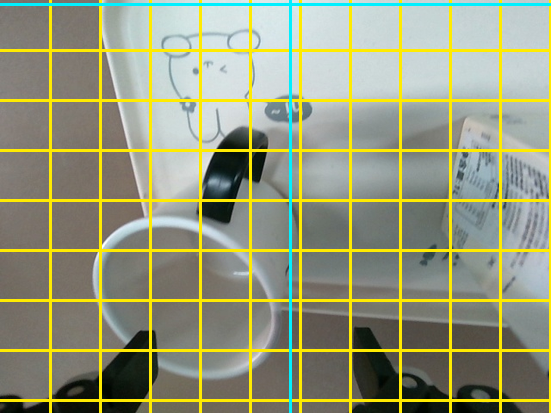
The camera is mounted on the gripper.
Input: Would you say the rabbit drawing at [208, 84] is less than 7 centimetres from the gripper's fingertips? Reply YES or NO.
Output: NO
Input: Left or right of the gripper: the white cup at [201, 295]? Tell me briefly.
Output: Left, no doubt.
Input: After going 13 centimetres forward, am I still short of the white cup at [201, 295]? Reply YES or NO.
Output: NO
